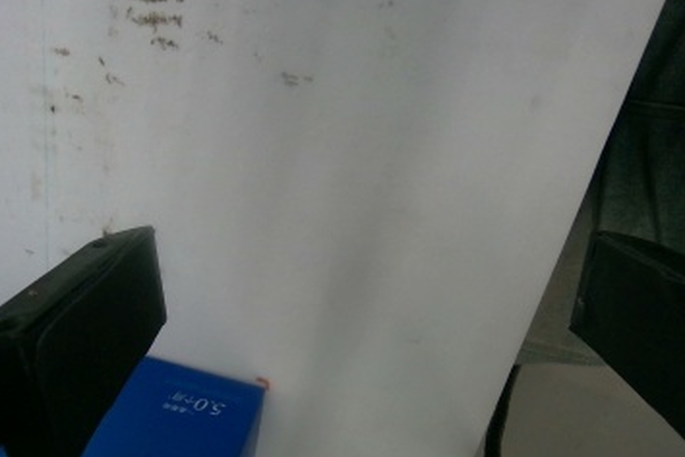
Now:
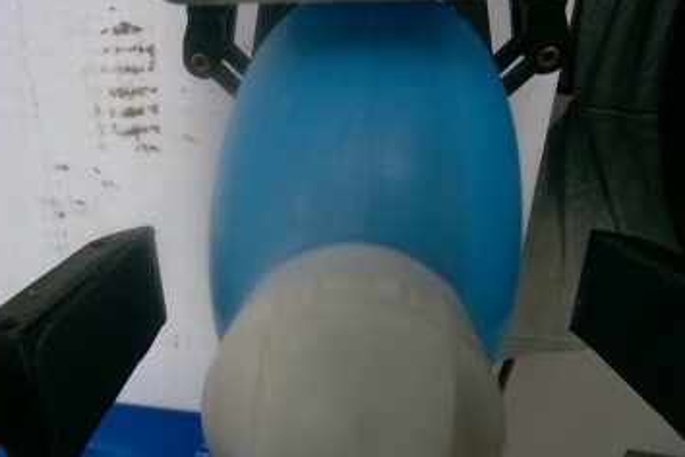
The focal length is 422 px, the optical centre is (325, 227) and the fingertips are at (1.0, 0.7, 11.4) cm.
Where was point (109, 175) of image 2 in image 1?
[114, 69]
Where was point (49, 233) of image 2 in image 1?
[36, 128]
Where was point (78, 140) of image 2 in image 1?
[85, 21]
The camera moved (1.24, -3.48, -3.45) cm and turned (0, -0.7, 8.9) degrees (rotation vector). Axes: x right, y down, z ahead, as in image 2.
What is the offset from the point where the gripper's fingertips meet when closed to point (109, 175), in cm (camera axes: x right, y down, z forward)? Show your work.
Match in image 1: (114, 69)
Lens distortion: small
Corrected for the turn = (114, 69) rotated by (0, 0.7, -8.9) degrees = (99, 104)
Shift in y = 104 - 175 = -71 px
Pixels from centre = 104 - 227 = -123 px
Depth = (focal length × move down - pixels from centre × move ahead) / shift = (422 × (-3.48) - (-123) × (-3.45)) / (-71) = (-1468.56 - 424.35) / (-71) = -1892.91 / (-71) = 26.7 cm
Right of the camera = (x - centre x) × depth / focal length = (109 - 325) × 26.7 / 422 = -13.7 cm
Down from the camera = (y - centre y) × depth / focal length = (175 - 227) × 26.7 / 422 = -3.3 cm
Offset = (right, down, depth) - fingertips = (-13.7, -3.3, 26.7) - (1.0, 0.7, 11.4) = (-14.7, -4.0, 15.3) cm
Between the fingers? no
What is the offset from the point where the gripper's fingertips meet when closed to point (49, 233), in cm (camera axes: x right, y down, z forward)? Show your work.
Match in image 1: (36, 128)
Lens distortion: small
Corrected for the turn = (36, 128) rotated by (0, 0.7, -8.9) degrees = (32, 174)
Shift in y = 174 - 233 = -59 px
Pixels from centre = 174 - 227 = -53 px
Depth = (focal length × move down - pixels from centre × move ahead) / shift = (422 × (-3.48) - (-53) × (-3.45)) / (-59) = (-1468.56 - 182.85) / (-59) = -1651.41 / (-59) = 28.0 cm
Right of the camera ≈ -18.5 cm
Down from the camera ≈ 0.4 cm
Offset = (right, down, depth) - fingertips = (-18.5, 0.4, 28.0) - (1.0, 0.7, 11.4) = (-19.5, -0.3, 16.6) cm
Between the fingers? no
